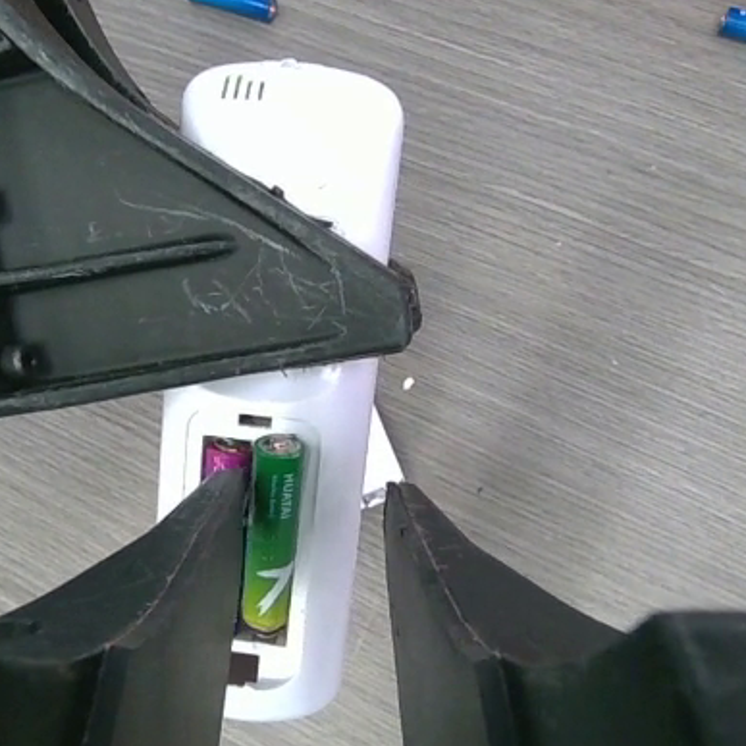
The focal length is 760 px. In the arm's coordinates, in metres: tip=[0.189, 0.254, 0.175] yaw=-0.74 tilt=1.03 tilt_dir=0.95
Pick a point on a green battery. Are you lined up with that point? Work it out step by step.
Green battery: at (272, 536)
Where the gripper would land if it went straight down: (317, 498)
Error right in the picture ≈ -0.009 m
Error up in the picture ≈ -0.008 m
Picture right, in the arm's axes = (cos(yaw), sin(yaw)) = (cos(-0.74), sin(-0.74)) = (0.738, -0.674)
Picture up, in the arm's axes = (-sin(yaw), cos(yaw)) = (0.674, 0.738)
Move = error right × picture right + error up × picture up = -0.009 × (0.738, -0.674) + (-0.008) × (0.674, 0.738) = (-0.012, 0.000) m
New position = tip + move = (0.189, 0.254) + (-0.012, 0.000) = (0.177, 0.254) m
Distance to move = √((-0.012)² + 0.000²) = 0.012 m
Lined up (within 0.02 m)? 0.012 < 0.02, so yes
